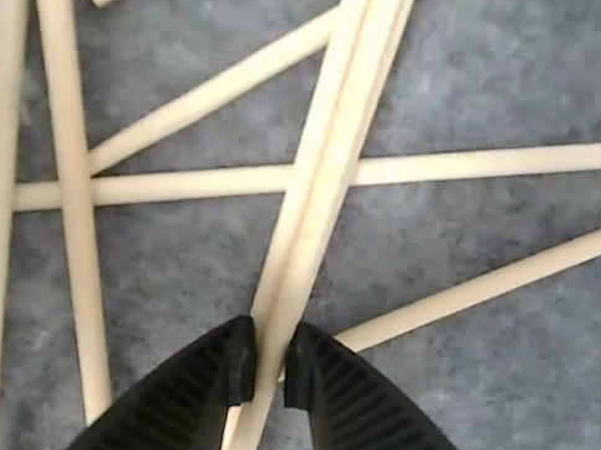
- In the actual world, point (x=275, y=134) is how far from point (x=387, y=204)? Report lengths in inches. Digits only.
= 1.2
- Report the depth value at point (x=197, y=246). Report lengths in inches. Digits only.
= 5.0
- Less than 7.1 inches between the lens and point (x=275, y=134)?
= Yes
- Tell me the distance between the camera and point (x=17, y=304). Report lengths in inches. Digits only.
= 5.0
- Depth of point (x=47, y=334) from the viewer? Report lengths in inches. Digits only.
= 5.1
- Between point (x=589, y=340) and point (x=340, y=137), how far is it? Report lengths in inches. Digits only.
= 3.2
- How far is point (x=387, y=204) from me, looking through this camera? Report lengths in inches. Digits only.
= 5.1
- How distant is point (x=17, y=304) from point (x=47, y=334)? Report lengths in inches. Digits only.
= 0.4
